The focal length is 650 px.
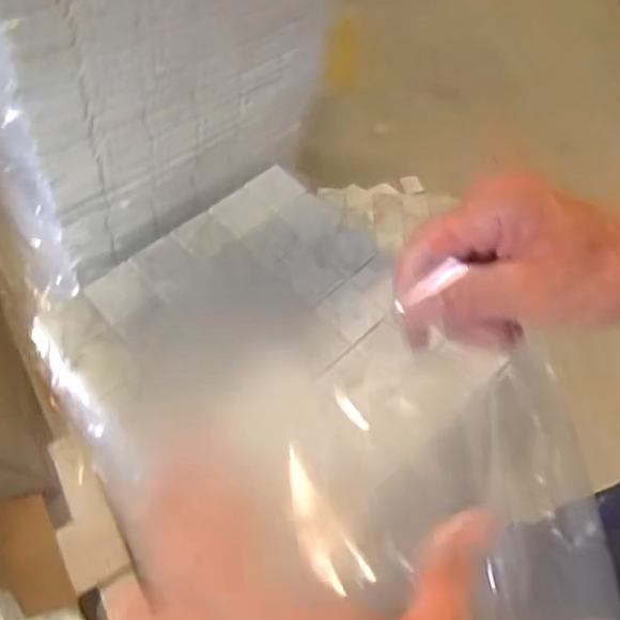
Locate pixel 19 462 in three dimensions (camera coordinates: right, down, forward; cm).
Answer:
(-39.8, 20.4, 88.2)

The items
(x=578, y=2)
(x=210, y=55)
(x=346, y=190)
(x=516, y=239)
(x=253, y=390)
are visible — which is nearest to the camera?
(x=516, y=239)

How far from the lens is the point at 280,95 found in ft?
1.988

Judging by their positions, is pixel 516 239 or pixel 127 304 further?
pixel 127 304

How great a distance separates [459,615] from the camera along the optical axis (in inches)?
10.08

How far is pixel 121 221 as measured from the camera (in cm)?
57.3

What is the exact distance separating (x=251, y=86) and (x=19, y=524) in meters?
0.665

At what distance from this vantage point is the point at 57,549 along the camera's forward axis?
889 mm

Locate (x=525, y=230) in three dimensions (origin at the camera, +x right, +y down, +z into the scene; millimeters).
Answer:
(89, -35, 284)

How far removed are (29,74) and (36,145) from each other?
67 millimetres

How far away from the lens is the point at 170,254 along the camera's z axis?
601 millimetres

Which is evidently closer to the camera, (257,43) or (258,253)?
(257,43)

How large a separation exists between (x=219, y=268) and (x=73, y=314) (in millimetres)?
139

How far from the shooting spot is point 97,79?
43.9cm

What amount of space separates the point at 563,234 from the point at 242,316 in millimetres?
343

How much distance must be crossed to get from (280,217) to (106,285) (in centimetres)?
18.4

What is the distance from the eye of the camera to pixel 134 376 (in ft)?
1.763

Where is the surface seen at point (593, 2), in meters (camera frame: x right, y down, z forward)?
(0.853, -0.936, 1.951)

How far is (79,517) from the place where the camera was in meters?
0.927

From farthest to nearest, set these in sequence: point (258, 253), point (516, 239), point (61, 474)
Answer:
point (61, 474)
point (258, 253)
point (516, 239)

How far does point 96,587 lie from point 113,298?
0.496 meters

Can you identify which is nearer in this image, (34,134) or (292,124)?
(34,134)

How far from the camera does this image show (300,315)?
593 mm
